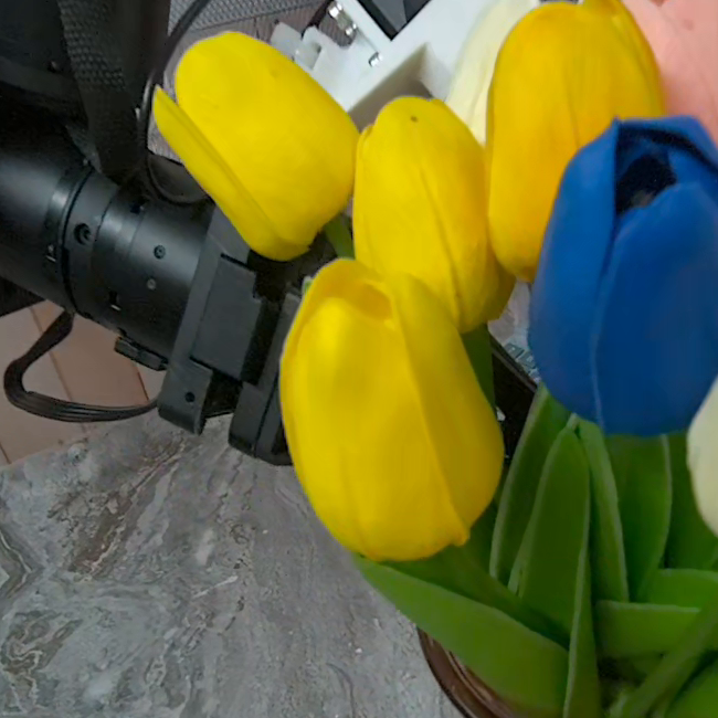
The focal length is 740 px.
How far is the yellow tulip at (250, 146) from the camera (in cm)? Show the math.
Real size ≈ 3.2 cm
Endpoints: (202, 187), (322, 87)
Apparent size = √((322 − 202)² + (187 − 87)²) = 156 px
Depth = focal length × real size / apparent size = 740 × 3.2 / 156 = 15.2 cm
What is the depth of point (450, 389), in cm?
11.7
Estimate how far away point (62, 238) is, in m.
0.23
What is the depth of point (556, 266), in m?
0.10
